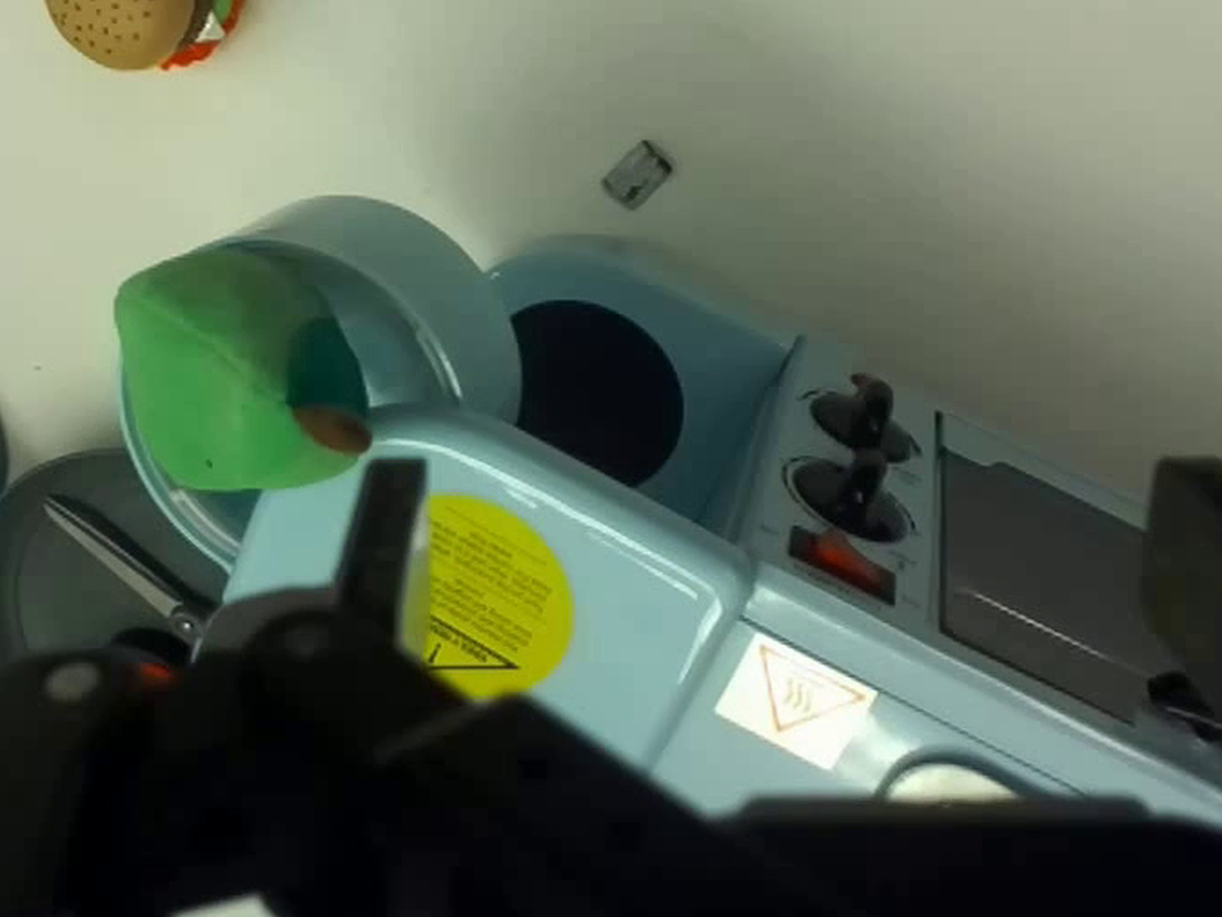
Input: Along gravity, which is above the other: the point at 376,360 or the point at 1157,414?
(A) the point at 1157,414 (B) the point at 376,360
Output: B
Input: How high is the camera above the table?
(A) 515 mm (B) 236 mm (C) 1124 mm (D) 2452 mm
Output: A
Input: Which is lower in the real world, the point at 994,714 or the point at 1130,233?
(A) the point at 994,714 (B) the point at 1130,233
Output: B
